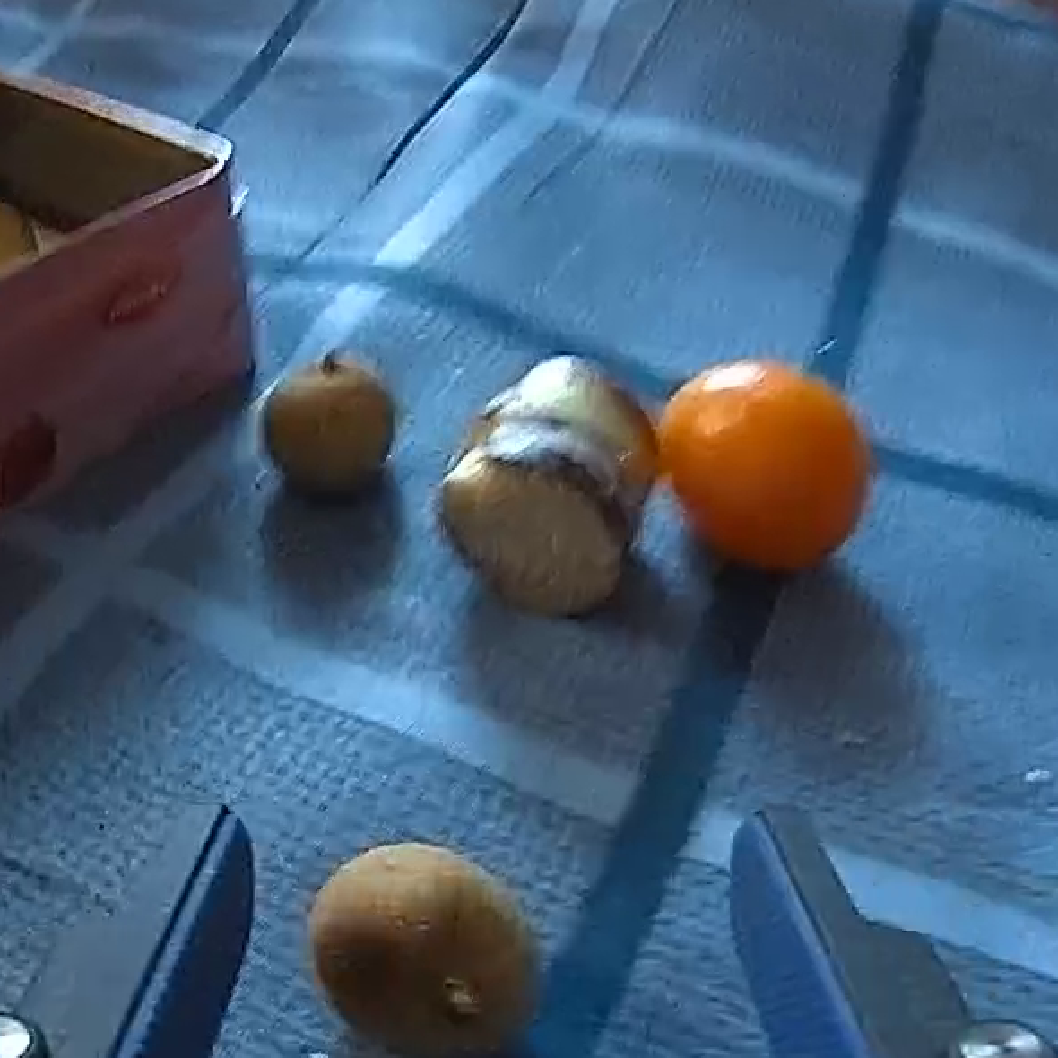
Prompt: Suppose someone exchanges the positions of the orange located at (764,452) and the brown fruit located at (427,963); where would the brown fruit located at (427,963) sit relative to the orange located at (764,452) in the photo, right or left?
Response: right

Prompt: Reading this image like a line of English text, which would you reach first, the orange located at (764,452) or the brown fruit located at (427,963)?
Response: the brown fruit

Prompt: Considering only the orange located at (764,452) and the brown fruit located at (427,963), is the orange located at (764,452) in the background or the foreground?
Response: the background

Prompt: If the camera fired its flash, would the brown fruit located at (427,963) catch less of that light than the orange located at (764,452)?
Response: no

